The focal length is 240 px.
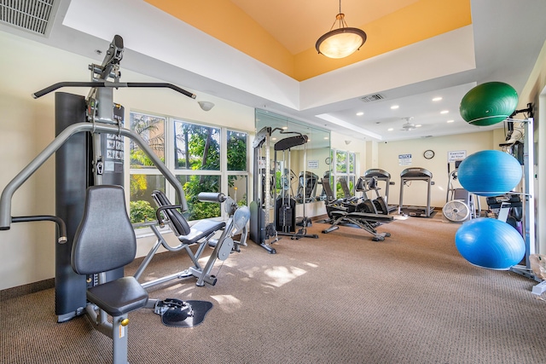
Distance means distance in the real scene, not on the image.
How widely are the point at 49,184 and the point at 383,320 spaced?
3.52 metres

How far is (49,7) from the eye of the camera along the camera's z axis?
2066 mm

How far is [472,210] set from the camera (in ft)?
20.1

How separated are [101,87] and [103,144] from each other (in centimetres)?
57

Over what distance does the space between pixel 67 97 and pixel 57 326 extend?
72.8 inches

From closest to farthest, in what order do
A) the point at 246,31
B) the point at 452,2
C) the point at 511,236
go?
the point at 511,236
the point at 452,2
the point at 246,31

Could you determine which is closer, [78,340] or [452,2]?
[78,340]

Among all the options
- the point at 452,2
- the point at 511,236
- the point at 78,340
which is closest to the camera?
the point at 78,340

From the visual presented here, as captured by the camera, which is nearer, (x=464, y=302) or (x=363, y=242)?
(x=464, y=302)

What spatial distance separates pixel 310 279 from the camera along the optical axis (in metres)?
2.85

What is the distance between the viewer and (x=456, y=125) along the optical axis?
7516mm

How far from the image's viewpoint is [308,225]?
5.93 meters

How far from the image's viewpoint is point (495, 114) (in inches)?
94.3

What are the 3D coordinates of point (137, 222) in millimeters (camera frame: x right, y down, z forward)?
(-1913, 579, 3449)

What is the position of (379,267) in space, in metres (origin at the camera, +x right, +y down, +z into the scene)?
(1.41, 1.13, 3.23)

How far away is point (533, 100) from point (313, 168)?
455cm

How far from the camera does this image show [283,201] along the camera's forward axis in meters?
4.89

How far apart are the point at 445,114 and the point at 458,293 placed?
18.1ft

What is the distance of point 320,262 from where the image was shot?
11.1ft

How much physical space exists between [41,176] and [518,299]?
4.93 meters

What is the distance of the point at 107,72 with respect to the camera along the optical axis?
1721mm

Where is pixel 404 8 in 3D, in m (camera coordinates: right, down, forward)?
(2.12, -2.80, 3.92)

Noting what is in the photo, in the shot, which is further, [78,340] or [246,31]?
[246,31]
